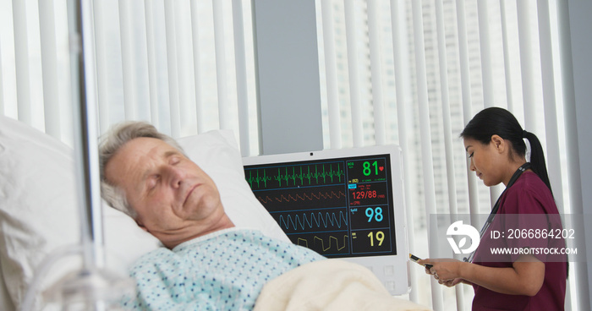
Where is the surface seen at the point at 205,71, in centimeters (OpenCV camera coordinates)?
(-41, -38, 231)

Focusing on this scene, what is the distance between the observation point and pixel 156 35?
2289 millimetres

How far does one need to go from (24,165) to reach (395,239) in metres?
1.23

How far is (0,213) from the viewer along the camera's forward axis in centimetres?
120

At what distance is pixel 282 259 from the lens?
49.2 inches

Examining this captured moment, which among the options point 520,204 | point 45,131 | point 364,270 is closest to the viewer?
point 364,270

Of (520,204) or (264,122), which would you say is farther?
(264,122)

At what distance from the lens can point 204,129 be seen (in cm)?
229

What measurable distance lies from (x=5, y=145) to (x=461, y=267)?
1489 millimetres

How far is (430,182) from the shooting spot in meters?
2.26

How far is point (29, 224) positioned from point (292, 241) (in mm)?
1037

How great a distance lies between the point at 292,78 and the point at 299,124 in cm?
21

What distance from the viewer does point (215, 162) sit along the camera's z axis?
176 centimetres

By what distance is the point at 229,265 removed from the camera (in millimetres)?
1205

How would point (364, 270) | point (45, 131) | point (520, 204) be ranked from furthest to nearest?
point (45, 131) > point (520, 204) > point (364, 270)

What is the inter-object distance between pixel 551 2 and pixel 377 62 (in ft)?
2.73

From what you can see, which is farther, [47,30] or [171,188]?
[47,30]

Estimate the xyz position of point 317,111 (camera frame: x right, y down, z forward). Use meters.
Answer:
(0.10, -0.20, 2.29)

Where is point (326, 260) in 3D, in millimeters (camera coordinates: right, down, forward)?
(72, 245, 1190)

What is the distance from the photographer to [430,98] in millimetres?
2312

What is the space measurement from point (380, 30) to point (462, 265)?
43.9 inches

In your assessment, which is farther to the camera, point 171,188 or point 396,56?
point 396,56

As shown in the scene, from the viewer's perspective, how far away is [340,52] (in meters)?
2.33
